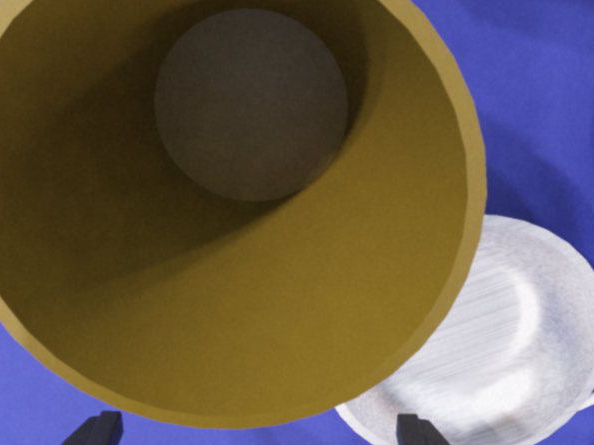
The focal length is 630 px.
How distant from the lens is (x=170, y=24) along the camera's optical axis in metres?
0.153

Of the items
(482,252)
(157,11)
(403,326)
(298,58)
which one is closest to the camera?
(403,326)

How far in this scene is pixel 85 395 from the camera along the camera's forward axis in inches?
8.62

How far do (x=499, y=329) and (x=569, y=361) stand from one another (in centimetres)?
2.3

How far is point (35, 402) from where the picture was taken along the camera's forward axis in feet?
0.722

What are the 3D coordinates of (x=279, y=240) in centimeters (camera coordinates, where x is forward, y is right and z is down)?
(16.7, -0.5, 0.5)

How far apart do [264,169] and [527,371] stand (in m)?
0.109

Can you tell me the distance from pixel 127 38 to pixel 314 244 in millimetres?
66

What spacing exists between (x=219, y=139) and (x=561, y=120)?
0.100 metres

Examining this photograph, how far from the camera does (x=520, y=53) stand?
0.579 feet

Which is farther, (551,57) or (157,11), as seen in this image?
(551,57)

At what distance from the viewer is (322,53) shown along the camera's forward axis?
17.3 cm

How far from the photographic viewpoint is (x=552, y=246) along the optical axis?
17.4 cm

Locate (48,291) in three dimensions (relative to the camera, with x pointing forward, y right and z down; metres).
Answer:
(0.118, -0.047, 0.013)

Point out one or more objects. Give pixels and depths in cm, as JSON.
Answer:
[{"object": "cup", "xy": [221, 188], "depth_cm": 18.7}, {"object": "bowl", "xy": [501, 350], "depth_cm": 20.7}]

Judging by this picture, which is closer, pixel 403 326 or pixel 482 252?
pixel 403 326

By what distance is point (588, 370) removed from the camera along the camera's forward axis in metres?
0.190

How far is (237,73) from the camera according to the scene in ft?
0.573
